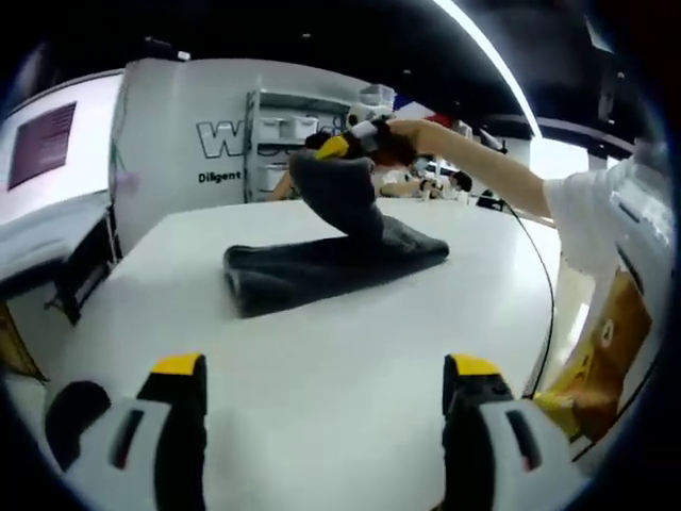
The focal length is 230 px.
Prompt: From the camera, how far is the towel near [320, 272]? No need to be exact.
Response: Maybe 29cm.

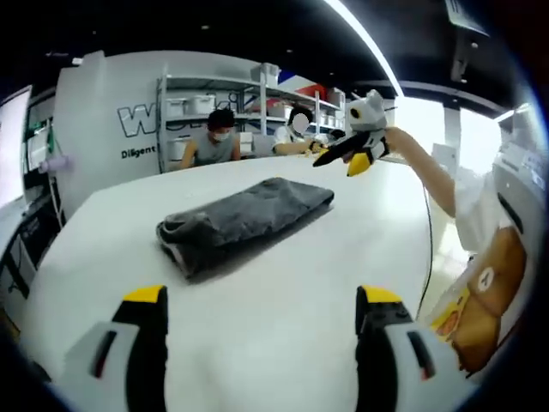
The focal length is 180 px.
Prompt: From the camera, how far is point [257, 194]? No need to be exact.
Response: Maybe 41cm.

